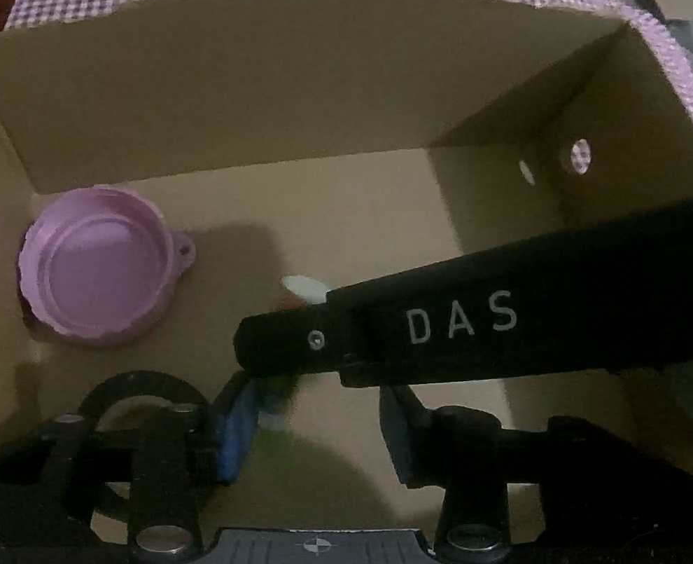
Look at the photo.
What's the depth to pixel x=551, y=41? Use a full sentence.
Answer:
The z-distance from the camera to pixel x=551, y=41 is 21.6 cm.
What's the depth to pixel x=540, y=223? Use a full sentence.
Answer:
The z-distance from the camera to pixel x=540, y=223 is 28.4 cm.
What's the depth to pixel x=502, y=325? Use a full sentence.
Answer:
The z-distance from the camera to pixel x=502, y=325 is 7.1 cm.
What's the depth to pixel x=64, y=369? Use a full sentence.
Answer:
The z-distance from the camera to pixel x=64, y=369 is 20.2 cm.
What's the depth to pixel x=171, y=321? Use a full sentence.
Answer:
The z-distance from the camera to pixel x=171, y=321 is 22.2 cm.
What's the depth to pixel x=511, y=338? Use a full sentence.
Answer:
The z-distance from the camera to pixel x=511, y=338 is 7.0 cm.
